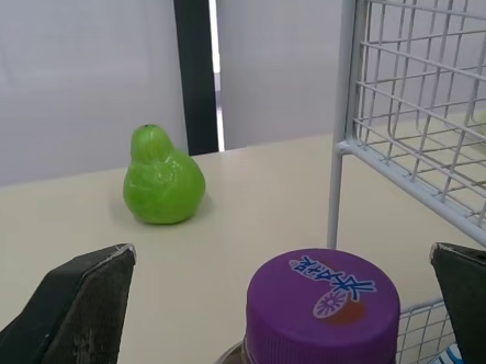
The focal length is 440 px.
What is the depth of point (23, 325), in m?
0.064
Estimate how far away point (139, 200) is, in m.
0.381
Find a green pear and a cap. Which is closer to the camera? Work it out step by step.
Green pear: at (165, 182), depth ~ 37.4 cm
Cap: at (324, 308), depth ~ 7.1 cm
Comparison: 7.1 < 37.4
Closer: cap
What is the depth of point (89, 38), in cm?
57.2
